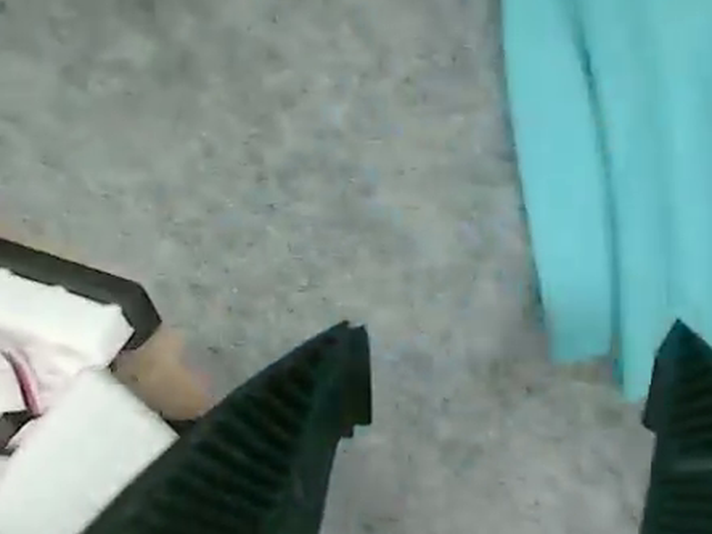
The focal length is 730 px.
Find the distance between pixel (503, 316) and the camera. Use centimetres. Reply in plain English.
=> Somewhere near 17.1cm.
What's the camera depth reading for pixel (537, 377)? Use centimetres. Reply in plain English.
=> Close to 17.9cm.
Pixel (397, 20) is less than 24cm from camera, true? Yes or no?
=> yes
Which of pixel (208, 446) and pixel (529, 351) is at the greater distance from the camera? Reply in plain English.
=> Probably pixel (529, 351).
Estimate the real-world distance between pixel (503, 316) and pixel (529, 351). Use centimetres. Reply in plain English.
=> It comes to 1.2cm.
How far back from the lens is pixel (479, 332)? Use centimetres. Reply in plain English.
=> About 17.5cm from the camera.
